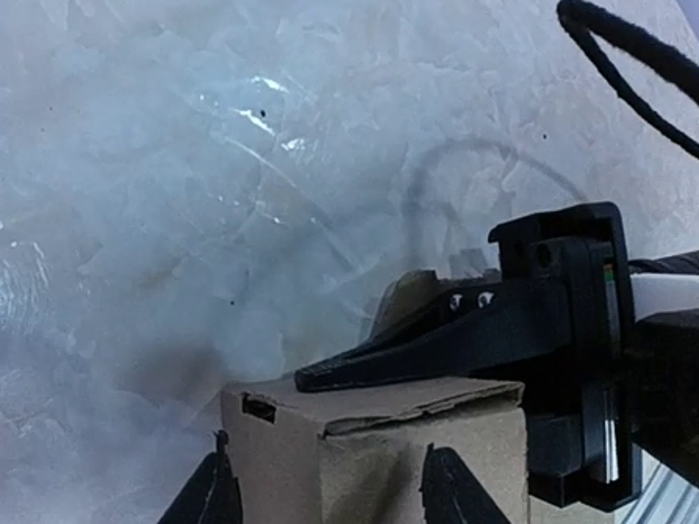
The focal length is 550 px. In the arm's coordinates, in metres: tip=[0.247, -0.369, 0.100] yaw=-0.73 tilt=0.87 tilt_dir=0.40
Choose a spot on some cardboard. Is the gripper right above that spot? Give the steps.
Cardboard: at (327, 465)
Going straight down, the gripper lands at: (318, 468)
Gap right in the picture ≈ 0.001 m
Gap up in the picture ≈ 0.001 m
Picture right, in the arm's axes = (cos(yaw), sin(yaw)) = (cos(-0.73), sin(-0.73)) = (0.745, -0.667)
Picture up, in the arm's axes = (-sin(yaw), cos(yaw)) = (0.667, 0.745)
Move = gap right × picture right + gap up × picture up = 0.001 × (0.745, -0.667) + 0.001 × (0.667, 0.745) = (0.001, 0.000) m
Goal = tip + move = (0.247, -0.369) + (0.001, 0.000) = (0.248, -0.369) m
Length of the move = √(0.001² + 0.000²) = 0.001 m
Lined up (within 0.02 m)? 0.001 < 0.02, so yes
